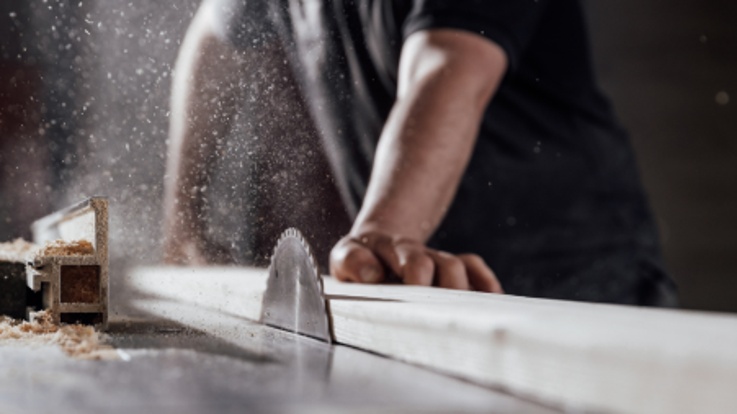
Question: camera to the circular saw blade distance pls
Answer: 94.4 cm

